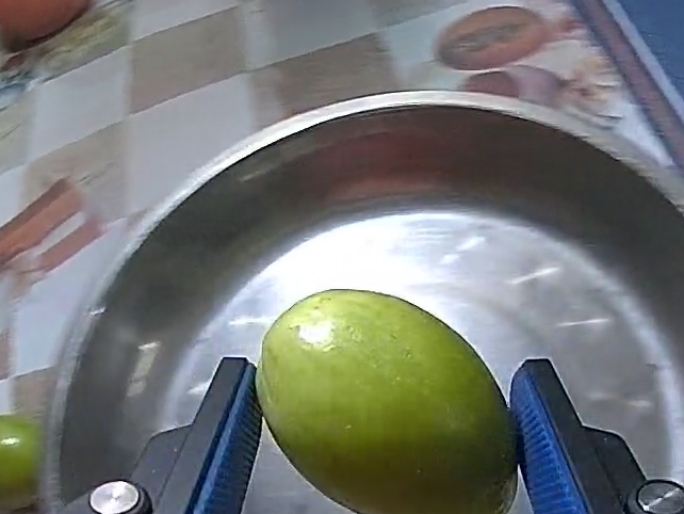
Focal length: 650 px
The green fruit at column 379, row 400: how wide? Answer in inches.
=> About 2.0 in across.
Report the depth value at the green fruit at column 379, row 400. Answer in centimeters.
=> Close to 10.0 cm.
